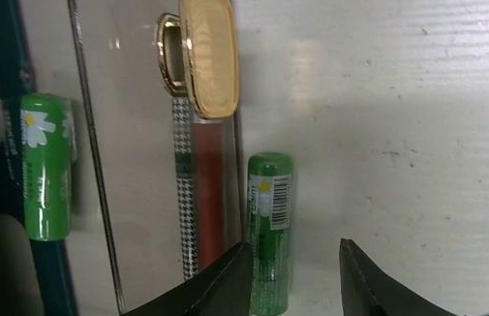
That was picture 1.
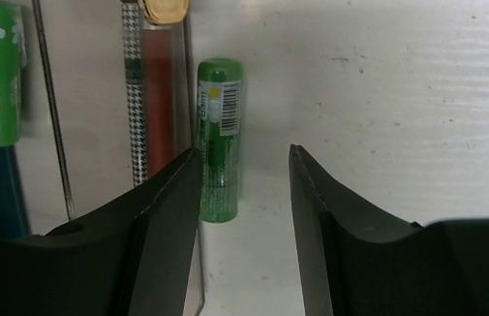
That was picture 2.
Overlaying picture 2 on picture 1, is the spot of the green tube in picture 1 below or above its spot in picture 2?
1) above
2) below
2
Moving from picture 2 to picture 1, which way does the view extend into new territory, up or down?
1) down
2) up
2
